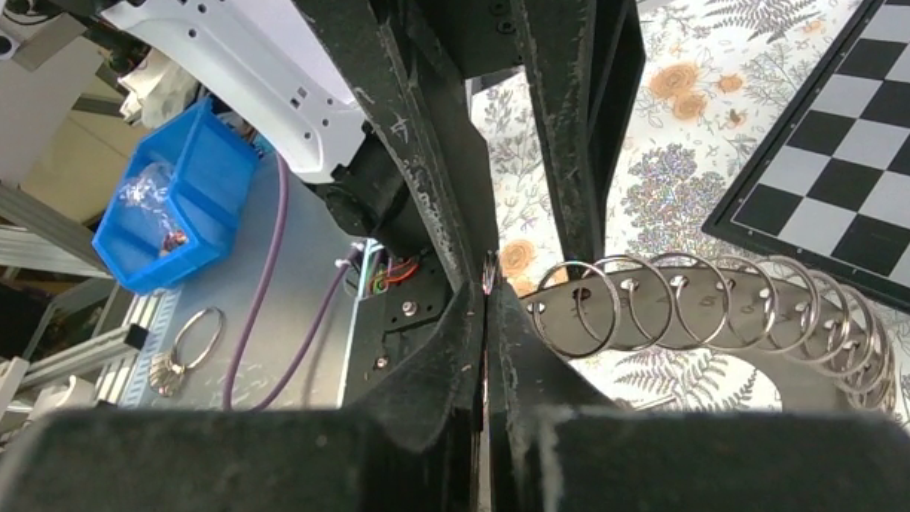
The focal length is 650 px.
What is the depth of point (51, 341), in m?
2.595
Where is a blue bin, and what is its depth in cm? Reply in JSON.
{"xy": [210, 157], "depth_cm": 87.7}
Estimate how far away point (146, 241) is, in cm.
88.9
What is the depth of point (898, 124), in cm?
42.5
